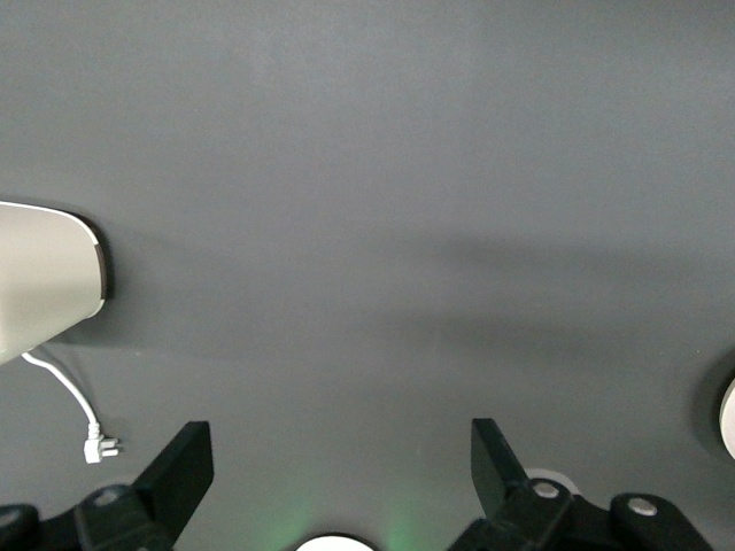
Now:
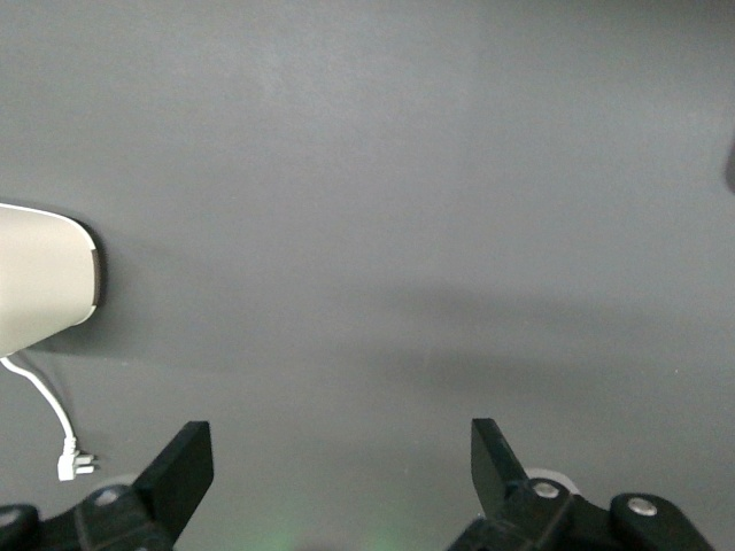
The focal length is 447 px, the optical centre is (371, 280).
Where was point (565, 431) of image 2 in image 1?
[579, 411]
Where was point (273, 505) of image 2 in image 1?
[290, 484]
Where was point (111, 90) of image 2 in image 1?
[99, 79]
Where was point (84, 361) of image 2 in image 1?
[99, 351]
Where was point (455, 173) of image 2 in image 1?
[460, 152]
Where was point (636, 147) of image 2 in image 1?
[658, 114]
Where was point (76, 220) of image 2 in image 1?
[77, 215]
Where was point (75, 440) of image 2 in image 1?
[98, 425]
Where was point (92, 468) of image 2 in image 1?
[117, 451]
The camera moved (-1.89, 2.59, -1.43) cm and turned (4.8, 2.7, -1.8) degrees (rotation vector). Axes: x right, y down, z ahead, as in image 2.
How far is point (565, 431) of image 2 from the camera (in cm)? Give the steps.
Match in image 1: (579, 411)
Lens distortion: small
Without the rotation = (579, 411) rotated by (-4.8, -2.7, 1.8) degrees = (555, 456)
Parallax in y = 456 − 431 = 25 px
Pixels from centre = 456 − 280 = 176 px
Depth = (focal length × move down − pixels from centre × move ahead) ÷ parallax = (447 × 2.59 − 176 × (-1.43)) ÷ 25 = (1157.73 − (-251.68)) ÷ 25 = 1409.41 ÷ 25 = 56.4 cm
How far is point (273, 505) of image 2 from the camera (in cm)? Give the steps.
Match in image 1: (290, 484)
Lens distortion: small
Without the rotation = (290, 484) rotated by (-4.8, -2.7, 1.8) degrees = (257, 530)
Parallax in y = 530 − 505 = 25 px
Pixels from centre = 530 − 280 = 250 px
Depth = (focal length × move down − pixels from centre × move ahead) ÷ parallax = (447 × 2.59 − 250 × (-1.43)) ÷ 25 = (1157.73 − (-357.5)) ÷ 25 = 1515.23 ÷ 25 = 60.6 cm
